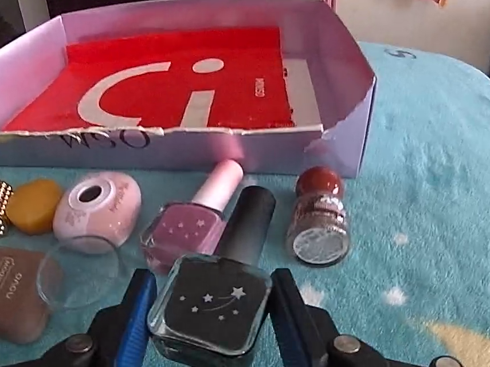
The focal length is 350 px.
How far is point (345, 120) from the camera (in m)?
0.175
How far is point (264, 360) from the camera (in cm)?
12.9
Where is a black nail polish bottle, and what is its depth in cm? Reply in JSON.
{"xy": [208, 315], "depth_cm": 10.1}
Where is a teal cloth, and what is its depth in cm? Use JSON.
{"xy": [482, 257], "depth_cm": 14.9}
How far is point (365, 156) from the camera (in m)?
0.223
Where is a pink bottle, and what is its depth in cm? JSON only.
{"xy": [182, 229], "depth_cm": 16.1}
